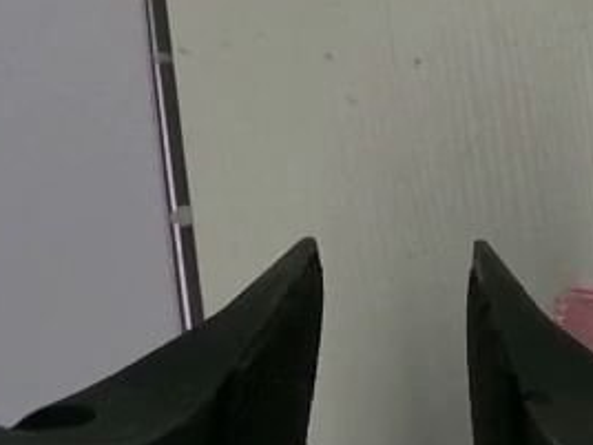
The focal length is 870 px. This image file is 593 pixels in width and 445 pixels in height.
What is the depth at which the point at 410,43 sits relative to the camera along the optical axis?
0.301m

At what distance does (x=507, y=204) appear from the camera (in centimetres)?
28.4

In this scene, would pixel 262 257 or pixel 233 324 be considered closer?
pixel 233 324

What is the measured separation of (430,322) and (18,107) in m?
0.204

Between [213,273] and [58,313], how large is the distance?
76mm

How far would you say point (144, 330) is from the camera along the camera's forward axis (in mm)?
354

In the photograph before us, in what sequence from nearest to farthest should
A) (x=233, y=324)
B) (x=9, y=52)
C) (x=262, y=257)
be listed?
(x=233, y=324) → (x=262, y=257) → (x=9, y=52)

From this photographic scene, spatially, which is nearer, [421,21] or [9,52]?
[421,21]

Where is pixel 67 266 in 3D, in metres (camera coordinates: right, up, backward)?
(-0.092, -0.017, -0.374)

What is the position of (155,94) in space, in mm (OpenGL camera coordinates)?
(-55, 51, -354)

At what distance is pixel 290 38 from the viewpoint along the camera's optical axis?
12.79 inches

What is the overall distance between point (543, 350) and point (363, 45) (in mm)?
229

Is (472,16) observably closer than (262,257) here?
Yes

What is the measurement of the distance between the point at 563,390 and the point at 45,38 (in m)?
0.339

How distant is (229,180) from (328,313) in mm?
65

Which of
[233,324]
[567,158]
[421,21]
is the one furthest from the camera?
[421,21]

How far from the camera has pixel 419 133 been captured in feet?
0.983

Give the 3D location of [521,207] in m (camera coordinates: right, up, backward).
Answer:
(0.075, 0.005, -0.282)

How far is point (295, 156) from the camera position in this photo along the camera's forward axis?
32.4 centimetres

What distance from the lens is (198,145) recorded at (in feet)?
1.132

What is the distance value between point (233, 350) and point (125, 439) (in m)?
0.028

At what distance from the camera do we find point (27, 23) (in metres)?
0.386

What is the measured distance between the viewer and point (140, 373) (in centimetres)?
9.5
